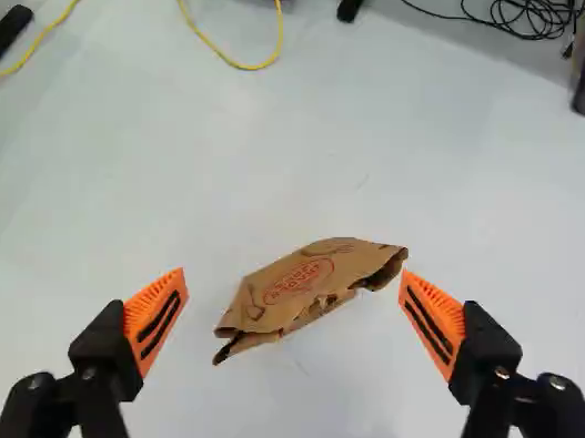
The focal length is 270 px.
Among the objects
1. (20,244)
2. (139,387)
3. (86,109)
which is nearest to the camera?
(139,387)

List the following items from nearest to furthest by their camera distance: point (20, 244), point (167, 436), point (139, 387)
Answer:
point (139, 387) → point (167, 436) → point (20, 244)

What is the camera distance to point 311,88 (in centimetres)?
88.2

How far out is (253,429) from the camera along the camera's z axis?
2.264ft

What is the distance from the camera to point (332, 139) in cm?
84.5

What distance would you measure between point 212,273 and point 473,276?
0.749 meters

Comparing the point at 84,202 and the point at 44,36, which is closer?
the point at 84,202

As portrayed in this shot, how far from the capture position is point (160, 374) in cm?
71.4

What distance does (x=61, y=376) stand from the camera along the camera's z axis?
0.716 m

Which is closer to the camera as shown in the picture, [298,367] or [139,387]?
[139,387]

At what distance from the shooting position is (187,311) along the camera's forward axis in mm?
746

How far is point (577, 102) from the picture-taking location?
83.9 centimetres

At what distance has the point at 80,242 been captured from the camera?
2.598ft

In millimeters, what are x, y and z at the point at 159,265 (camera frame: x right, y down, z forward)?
(-389, 135, 774)

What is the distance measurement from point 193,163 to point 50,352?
671 mm

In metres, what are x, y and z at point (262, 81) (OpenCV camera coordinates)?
(-0.101, -0.464, 0.890)

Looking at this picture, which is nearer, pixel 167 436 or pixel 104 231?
pixel 167 436

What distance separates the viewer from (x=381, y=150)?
0.835 metres

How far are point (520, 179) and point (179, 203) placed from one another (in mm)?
1053

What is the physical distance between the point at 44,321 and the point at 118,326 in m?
0.918

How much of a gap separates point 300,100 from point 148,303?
0.861 metres

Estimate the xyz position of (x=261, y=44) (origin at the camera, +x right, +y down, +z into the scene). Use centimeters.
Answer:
(-10.8, -60.8, 92.0)

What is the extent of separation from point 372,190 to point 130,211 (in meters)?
0.741
